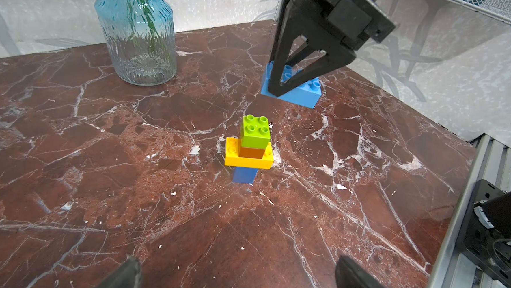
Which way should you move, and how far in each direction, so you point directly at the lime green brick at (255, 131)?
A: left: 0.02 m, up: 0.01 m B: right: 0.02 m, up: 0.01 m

B

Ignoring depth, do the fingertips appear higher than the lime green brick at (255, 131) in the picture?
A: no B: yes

A

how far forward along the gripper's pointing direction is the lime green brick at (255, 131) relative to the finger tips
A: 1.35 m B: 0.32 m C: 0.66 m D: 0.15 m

D

